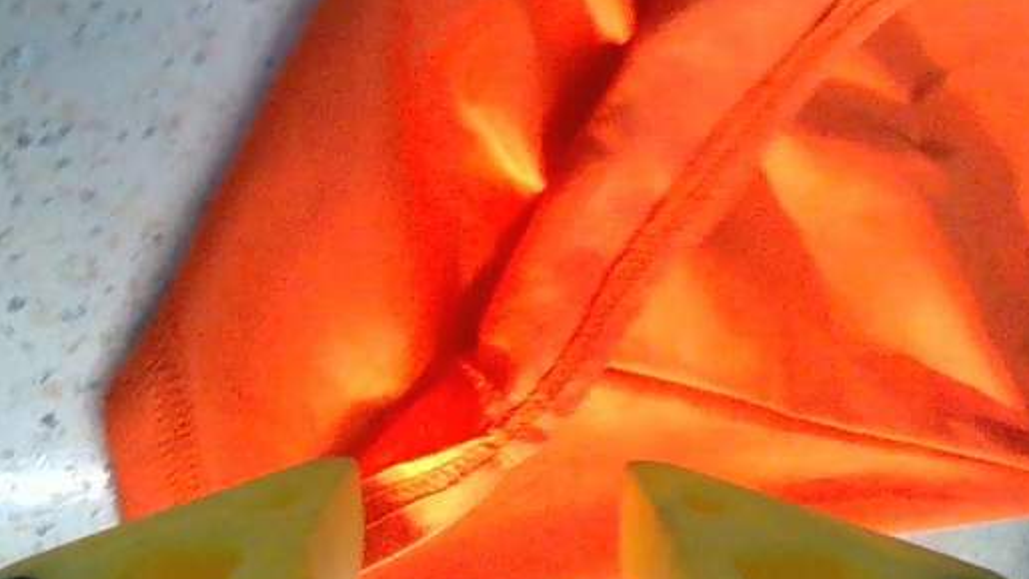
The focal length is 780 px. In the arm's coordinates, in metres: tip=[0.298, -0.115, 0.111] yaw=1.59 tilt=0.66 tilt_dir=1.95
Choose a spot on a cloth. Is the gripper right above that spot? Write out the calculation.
Cloth: at (675, 141)
Where the gripper would land: (228, 281)
Error right in the image: about 0.113 m
Error up in the image: about 0.023 m
Image right, in the arm's axes = (cos(yaw), sin(yaw)) = (cos(1.59), sin(1.59)) = (-0.019, 1.000)
Image up, in the arm's axes = (-sin(yaw), cos(yaw)) = (-1.000, -0.019)
Move = error right * image right + error up * image up = 0.113 * (-0.019, 1.000) + 0.023 * (-1.000, -0.019) = (-0.025, 0.113) m
New position = tip + move = (0.298, -0.115) + (-0.025, 0.113) = (0.273, -0.002) m
Distance to move = sqrt((-0.025)^2 + 0.113^2) = 0.116 m
Lined up (within 0.02 m)? 0.116 >= 0.02, so no
